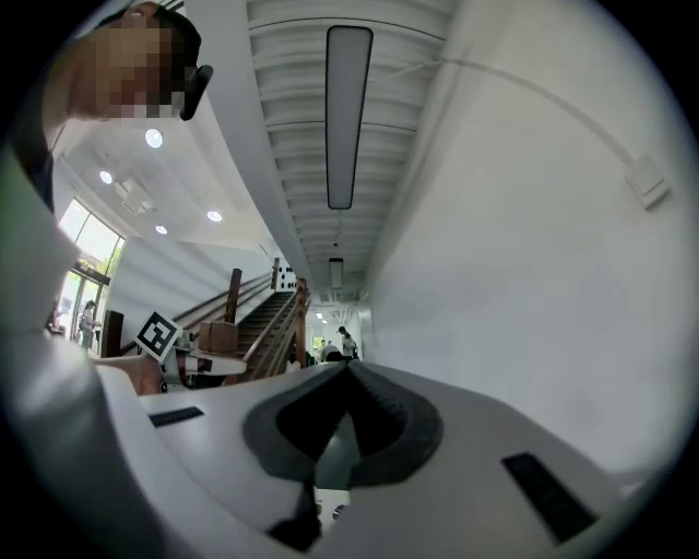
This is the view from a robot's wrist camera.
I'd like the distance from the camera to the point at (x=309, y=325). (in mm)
6148
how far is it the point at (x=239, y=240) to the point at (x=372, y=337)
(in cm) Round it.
612
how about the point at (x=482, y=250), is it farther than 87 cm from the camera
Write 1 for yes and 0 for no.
0
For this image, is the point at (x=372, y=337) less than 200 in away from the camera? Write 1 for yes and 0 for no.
1
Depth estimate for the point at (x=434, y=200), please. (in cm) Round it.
93
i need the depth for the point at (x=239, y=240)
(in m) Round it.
5.69
